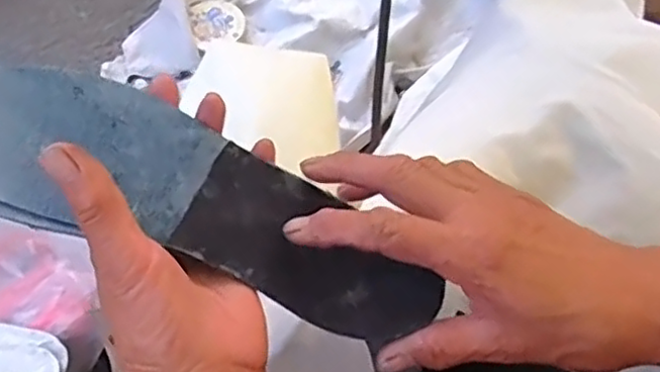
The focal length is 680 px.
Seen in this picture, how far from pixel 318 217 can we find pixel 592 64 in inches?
10.80

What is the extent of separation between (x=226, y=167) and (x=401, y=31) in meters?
0.760

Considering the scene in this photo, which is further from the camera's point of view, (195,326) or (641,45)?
(641,45)

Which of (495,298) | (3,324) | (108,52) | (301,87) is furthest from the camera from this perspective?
(108,52)

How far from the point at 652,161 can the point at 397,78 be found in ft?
1.967

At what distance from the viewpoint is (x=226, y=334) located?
0.293 m

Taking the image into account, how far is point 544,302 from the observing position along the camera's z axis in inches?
12.07

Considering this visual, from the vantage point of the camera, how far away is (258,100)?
516 millimetres

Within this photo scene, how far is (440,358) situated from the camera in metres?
0.324

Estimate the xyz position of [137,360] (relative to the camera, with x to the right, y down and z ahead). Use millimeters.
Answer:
(-79, 71, 277)

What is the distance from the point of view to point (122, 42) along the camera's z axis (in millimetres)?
1078

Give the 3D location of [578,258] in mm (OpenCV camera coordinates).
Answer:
(110, 32, 324)

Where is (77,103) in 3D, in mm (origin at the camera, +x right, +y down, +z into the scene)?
(-126, -41, 326)

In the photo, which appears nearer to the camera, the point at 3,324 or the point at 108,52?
the point at 3,324

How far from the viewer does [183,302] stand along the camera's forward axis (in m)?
0.278

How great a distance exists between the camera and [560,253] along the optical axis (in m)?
0.321

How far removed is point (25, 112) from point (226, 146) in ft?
0.329

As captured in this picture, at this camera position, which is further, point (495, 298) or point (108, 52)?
point (108, 52)

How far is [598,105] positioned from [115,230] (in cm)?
33.9

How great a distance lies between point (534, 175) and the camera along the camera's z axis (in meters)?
0.453

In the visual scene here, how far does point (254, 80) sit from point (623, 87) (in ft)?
0.857

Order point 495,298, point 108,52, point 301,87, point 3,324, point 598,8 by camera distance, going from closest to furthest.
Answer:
point 495,298, point 301,87, point 598,8, point 3,324, point 108,52

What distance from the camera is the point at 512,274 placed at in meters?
0.309
